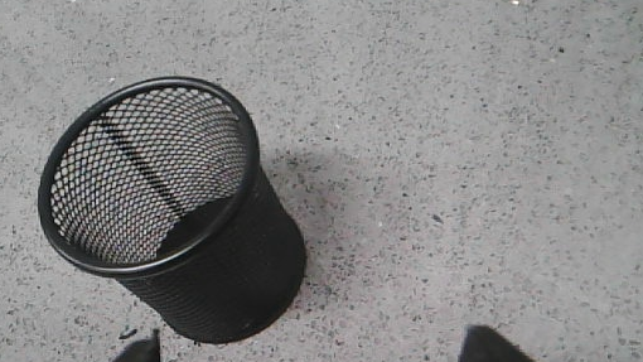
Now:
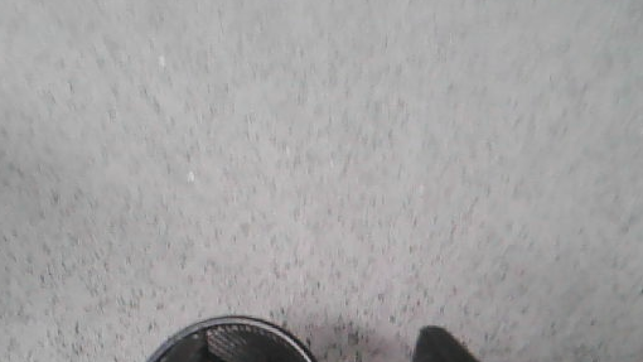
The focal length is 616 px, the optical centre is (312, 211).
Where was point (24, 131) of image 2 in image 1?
out of view
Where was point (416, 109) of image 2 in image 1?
out of view
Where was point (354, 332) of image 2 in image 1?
[292, 159]
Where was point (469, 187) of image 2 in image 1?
[379, 17]
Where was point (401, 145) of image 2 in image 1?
[309, 2]
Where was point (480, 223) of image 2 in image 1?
[396, 42]
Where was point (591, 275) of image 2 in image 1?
[509, 53]
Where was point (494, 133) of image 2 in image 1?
out of view
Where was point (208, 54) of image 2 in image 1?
out of view
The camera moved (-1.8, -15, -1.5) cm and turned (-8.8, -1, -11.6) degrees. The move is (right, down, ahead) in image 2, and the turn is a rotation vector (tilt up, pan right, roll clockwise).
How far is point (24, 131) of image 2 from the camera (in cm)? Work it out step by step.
Match in image 1: out of view, so can't triangulate
Depth ≈ 43.7 cm
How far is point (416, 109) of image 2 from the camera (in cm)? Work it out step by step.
Match in image 1: out of view, so can't triangulate
Depth ≈ 39.9 cm
